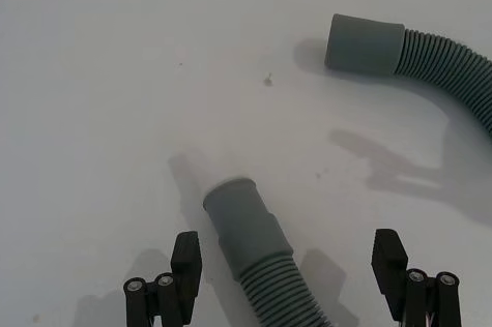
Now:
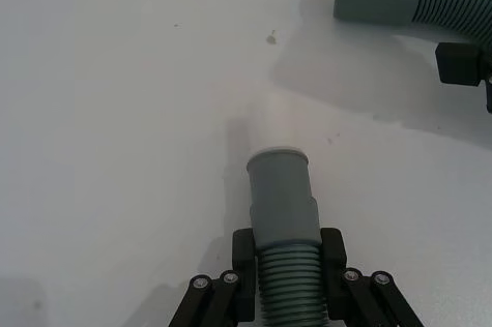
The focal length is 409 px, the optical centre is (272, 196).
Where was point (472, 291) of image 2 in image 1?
hidden
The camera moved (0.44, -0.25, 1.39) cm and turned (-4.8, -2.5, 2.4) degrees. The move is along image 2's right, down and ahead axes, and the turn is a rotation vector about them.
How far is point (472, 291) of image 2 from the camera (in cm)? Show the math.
In image 1: hidden, so can't triangulate
Depth by eye ~ 15.9 cm
